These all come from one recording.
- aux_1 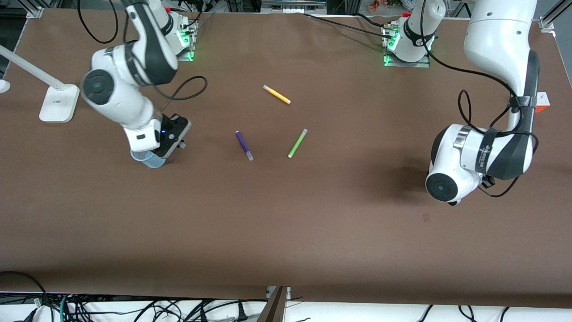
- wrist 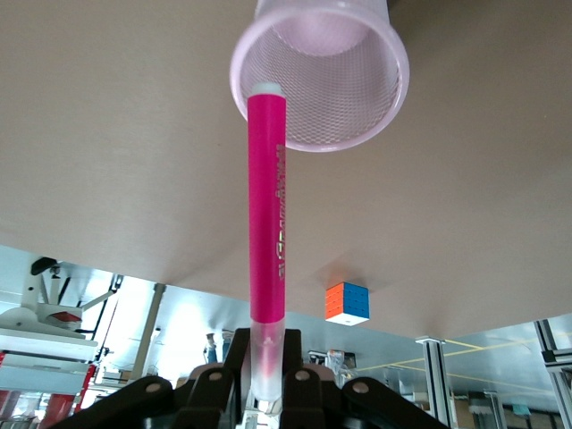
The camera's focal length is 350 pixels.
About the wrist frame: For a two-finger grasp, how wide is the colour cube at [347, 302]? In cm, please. 8.4cm
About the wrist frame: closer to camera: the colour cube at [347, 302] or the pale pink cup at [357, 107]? The pale pink cup
